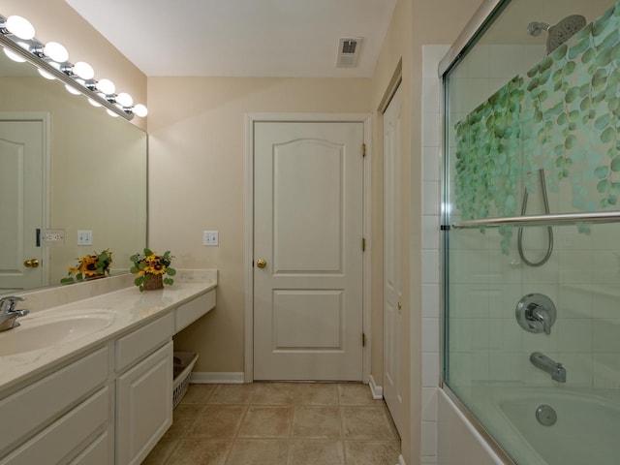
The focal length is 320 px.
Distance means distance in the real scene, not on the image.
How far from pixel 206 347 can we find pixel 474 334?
6.37 feet

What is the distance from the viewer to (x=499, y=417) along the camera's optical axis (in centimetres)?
107

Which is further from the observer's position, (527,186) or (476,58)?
(476,58)

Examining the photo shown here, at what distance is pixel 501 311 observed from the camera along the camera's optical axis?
1.13 metres

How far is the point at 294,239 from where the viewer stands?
2441 mm

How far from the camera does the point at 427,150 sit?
1.39 meters

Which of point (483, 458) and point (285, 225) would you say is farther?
point (285, 225)

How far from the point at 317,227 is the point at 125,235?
4.47ft

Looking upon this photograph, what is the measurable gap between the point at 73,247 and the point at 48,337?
2.02ft

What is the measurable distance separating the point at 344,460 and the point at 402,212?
1310 millimetres

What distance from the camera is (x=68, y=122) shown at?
1.74 metres

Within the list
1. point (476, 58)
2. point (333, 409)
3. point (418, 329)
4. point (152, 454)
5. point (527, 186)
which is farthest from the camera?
point (333, 409)

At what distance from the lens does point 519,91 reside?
0.97 metres

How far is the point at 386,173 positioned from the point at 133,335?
174 cm

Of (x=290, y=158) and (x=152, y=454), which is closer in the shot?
(x=152, y=454)

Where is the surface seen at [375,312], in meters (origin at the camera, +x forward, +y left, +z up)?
(2.33, -0.48, -0.59)

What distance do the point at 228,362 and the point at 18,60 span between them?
2.16 metres

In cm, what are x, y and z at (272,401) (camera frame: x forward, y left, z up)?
(218, 26, -116)

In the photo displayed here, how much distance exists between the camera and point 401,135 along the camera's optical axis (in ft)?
5.49

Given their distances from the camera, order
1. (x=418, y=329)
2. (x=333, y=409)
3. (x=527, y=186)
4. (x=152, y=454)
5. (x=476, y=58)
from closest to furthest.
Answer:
(x=527, y=186), (x=476, y=58), (x=418, y=329), (x=152, y=454), (x=333, y=409)

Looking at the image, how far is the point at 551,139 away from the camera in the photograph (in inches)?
33.6

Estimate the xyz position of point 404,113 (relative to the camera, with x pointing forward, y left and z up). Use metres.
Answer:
(1.53, -0.46, 0.57)

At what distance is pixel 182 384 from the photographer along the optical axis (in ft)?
7.00
